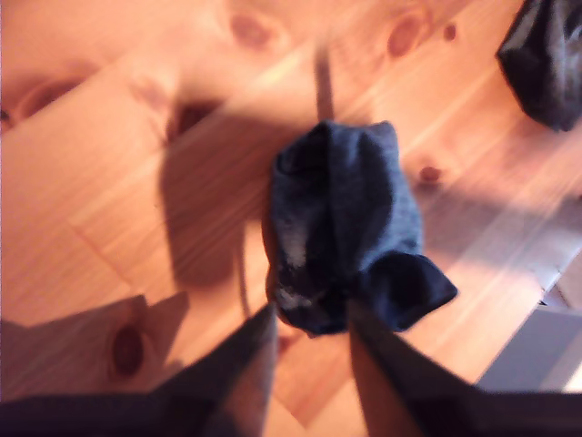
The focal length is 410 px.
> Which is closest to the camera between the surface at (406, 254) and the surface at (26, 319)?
the surface at (26, 319)
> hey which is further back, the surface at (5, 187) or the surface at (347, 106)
the surface at (347, 106)
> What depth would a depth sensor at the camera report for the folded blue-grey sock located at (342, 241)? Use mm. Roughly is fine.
233 millimetres
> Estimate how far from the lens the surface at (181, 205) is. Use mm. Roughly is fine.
227 millimetres
